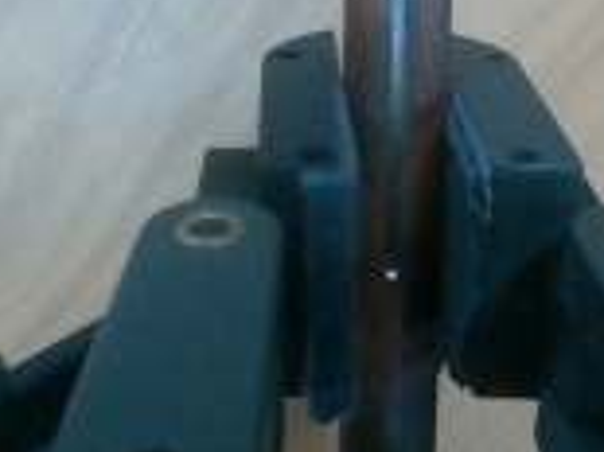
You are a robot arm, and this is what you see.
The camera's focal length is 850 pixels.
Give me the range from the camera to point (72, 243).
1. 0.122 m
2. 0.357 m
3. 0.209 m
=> 1. 0.122 m
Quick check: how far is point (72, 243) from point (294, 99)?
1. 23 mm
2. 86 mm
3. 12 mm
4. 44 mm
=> 4. 44 mm
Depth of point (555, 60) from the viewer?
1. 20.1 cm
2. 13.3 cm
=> 2. 13.3 cm
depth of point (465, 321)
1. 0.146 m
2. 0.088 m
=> 2. 0.088 m
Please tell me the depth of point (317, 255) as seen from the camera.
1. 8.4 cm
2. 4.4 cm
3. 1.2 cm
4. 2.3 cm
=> 1. 8.4 cm
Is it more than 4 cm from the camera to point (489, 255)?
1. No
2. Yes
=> 2. Yes
